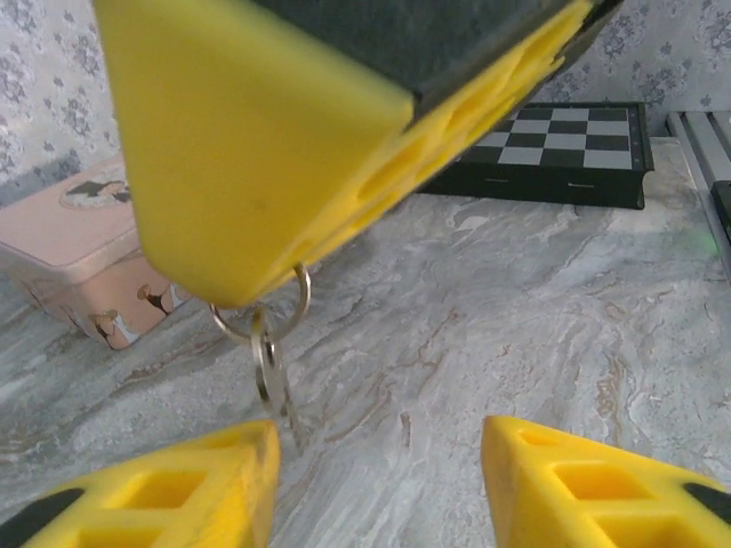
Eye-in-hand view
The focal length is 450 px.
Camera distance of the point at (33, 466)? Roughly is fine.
11in
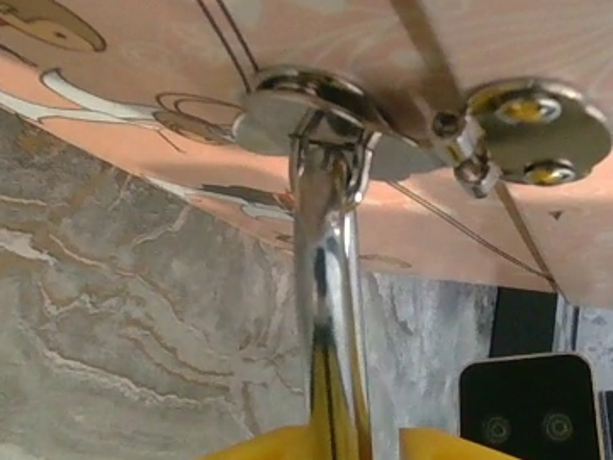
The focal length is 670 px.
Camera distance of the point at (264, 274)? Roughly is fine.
7in
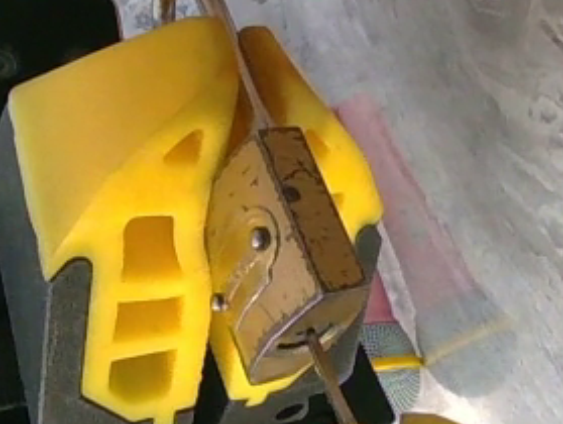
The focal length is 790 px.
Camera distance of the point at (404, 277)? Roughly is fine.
15in
